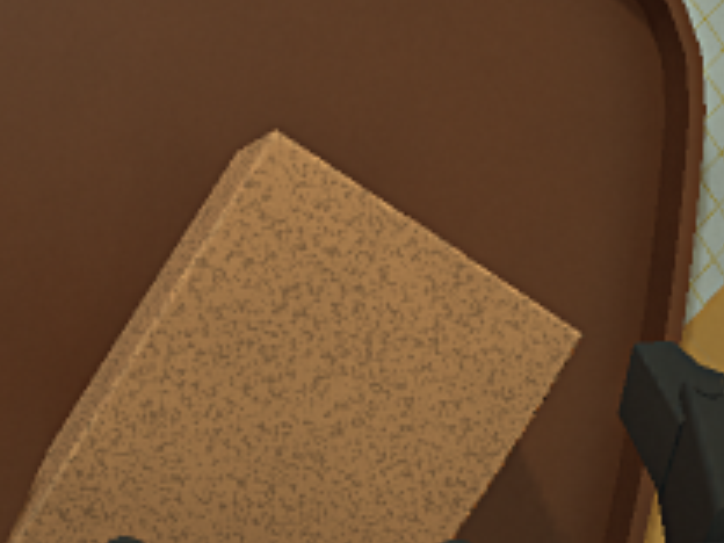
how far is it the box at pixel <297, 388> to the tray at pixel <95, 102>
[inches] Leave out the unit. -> 3.8
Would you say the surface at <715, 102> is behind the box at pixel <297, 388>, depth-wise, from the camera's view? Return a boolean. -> true
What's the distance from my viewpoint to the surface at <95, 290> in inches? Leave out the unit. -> 7.6
